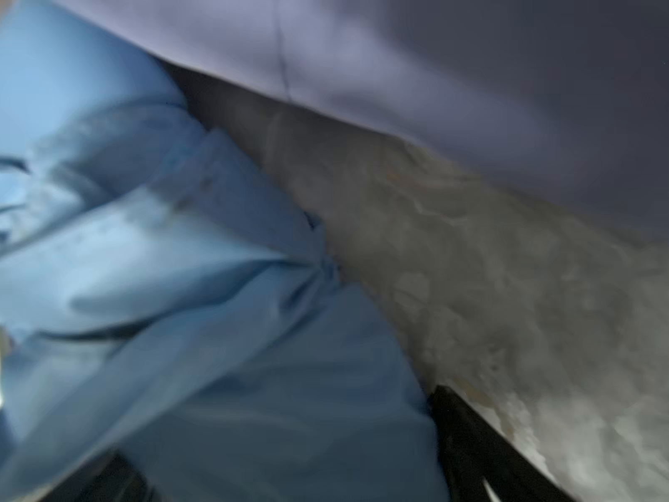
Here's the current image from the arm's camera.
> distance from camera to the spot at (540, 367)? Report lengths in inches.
Estimated at 4.1 in.
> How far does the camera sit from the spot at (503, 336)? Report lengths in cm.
Roughly 9.9 cm.
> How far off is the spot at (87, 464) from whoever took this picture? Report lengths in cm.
About 6.0 cm from the camera.
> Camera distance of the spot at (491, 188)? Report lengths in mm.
Around 86 mm.
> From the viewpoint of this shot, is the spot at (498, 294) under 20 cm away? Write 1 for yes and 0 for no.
1
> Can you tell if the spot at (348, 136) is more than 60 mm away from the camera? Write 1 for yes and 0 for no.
1
